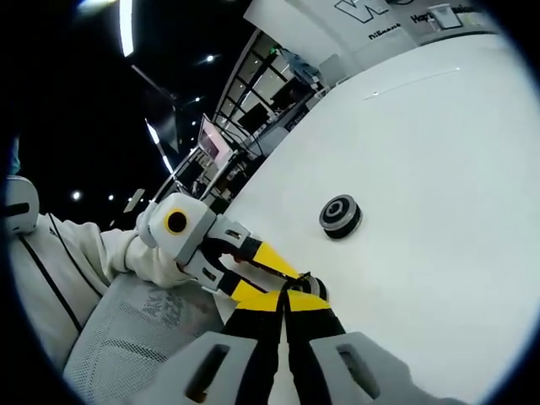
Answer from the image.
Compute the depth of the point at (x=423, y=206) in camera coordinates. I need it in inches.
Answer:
around 4.4 in
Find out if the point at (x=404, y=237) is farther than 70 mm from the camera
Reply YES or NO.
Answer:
YES
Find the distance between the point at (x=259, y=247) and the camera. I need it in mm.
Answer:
around 163 mm
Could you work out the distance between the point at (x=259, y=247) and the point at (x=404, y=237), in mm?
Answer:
around 126 mm
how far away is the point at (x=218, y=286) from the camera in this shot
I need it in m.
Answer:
around 0.153 m
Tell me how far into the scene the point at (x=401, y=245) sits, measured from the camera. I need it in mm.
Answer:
around 110 mm
